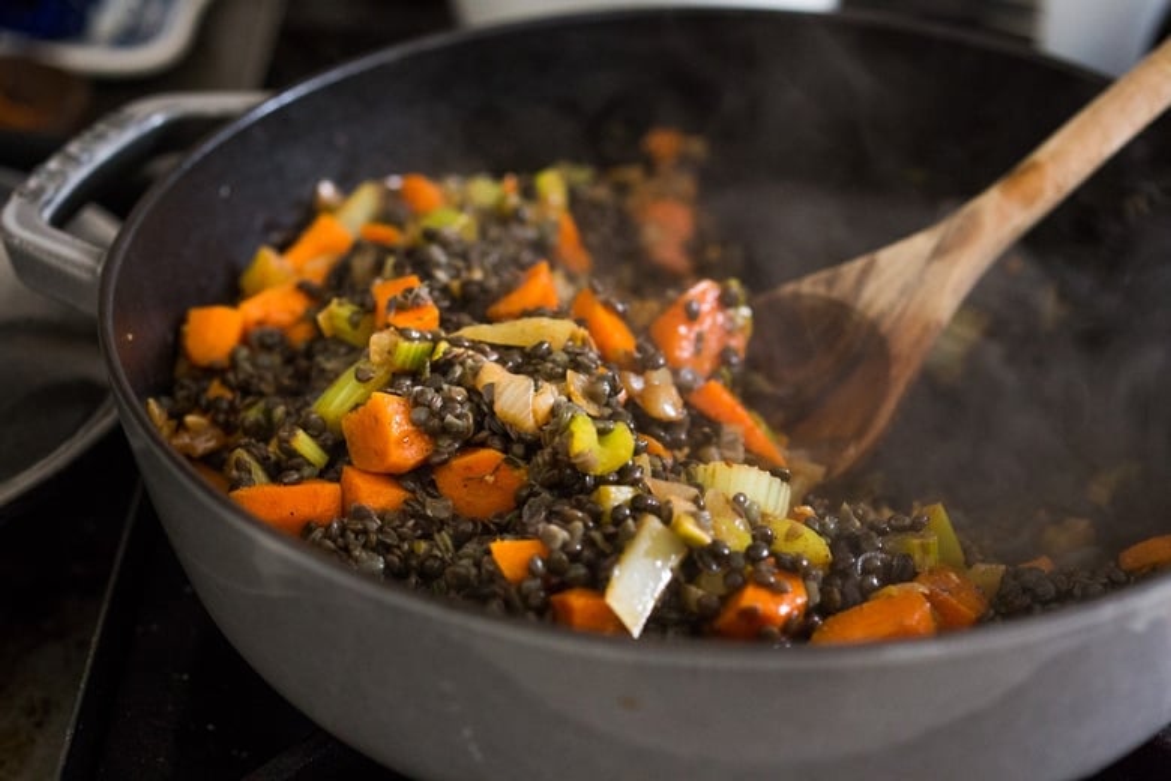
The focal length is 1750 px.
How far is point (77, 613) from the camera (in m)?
0.404
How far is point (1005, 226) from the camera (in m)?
0.413
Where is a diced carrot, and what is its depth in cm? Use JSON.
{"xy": [880, 619], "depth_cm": 32.5}
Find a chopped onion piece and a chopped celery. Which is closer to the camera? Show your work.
Chopped onion piece: pixel (643, 572), depth ≈ 32.0 cm
Chopped celery: pixel (527, 332), depth ≈ 37.8 cm
Depths: 32.0 < 37.8
Closer: chopped onion piece
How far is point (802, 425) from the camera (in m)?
0.417
